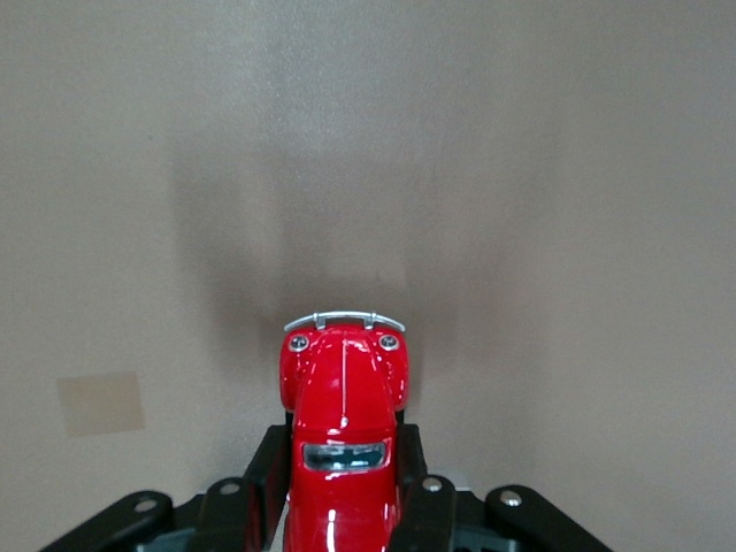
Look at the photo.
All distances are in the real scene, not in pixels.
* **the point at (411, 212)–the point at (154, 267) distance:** 96 millimeters.
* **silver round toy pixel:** Not found.
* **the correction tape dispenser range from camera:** Not in the image.
